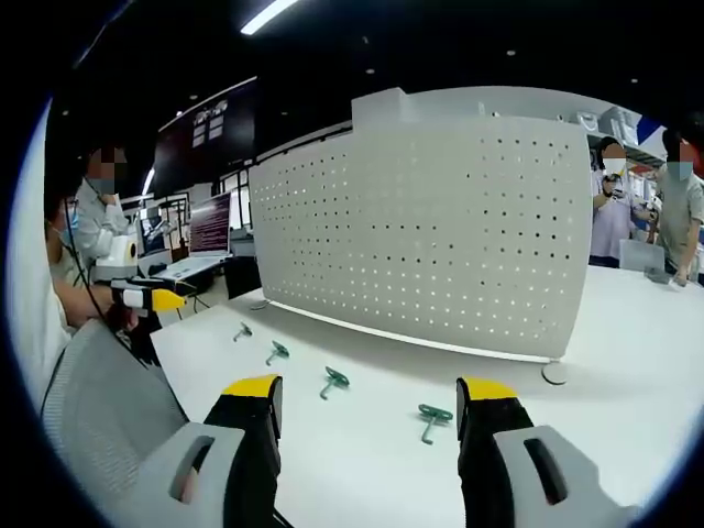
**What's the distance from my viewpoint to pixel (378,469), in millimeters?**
Around 171 millimeters

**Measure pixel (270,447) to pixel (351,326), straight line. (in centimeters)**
Around 41.8 centimeters

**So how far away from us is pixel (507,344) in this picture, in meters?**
Around 0.313 meters

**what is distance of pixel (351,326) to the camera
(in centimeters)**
Around 47.7 centimeters

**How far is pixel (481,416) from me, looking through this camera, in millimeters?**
Around 69 millimeters

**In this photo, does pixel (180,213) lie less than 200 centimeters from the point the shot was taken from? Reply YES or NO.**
NO

